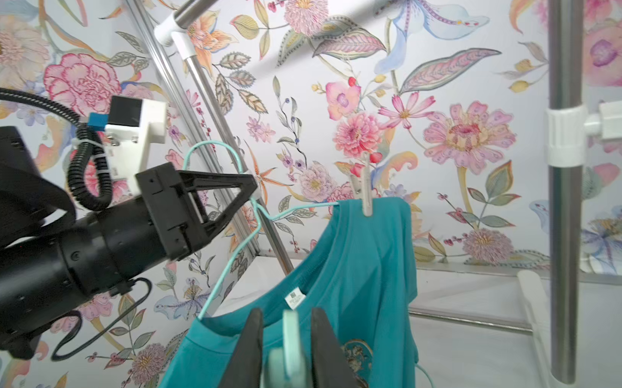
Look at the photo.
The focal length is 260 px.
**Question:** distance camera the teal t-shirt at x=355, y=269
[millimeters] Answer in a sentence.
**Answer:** Looking through the camera, the teal t-shirt at x=355, y=269 is about 289 mm away.

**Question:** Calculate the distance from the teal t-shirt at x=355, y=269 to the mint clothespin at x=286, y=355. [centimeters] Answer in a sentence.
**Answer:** The teal t-shirt at x=355, y=269 and the mint clothespin at x=286, y=355 are 22.0 cm apart.

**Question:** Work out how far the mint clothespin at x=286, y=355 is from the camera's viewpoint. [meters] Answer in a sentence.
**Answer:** The depth of the mint clothespin at x=286, y=355 is 0.077 m.

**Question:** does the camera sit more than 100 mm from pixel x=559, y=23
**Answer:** Yes

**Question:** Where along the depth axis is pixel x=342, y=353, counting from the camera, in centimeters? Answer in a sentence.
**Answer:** Along the camera's viewing axis, pixel x=342, y=353 is 7.5 cm out.

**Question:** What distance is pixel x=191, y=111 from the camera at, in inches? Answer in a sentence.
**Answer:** Looking through the camera, pixel x=191, y=111 is about 31.2 in away.

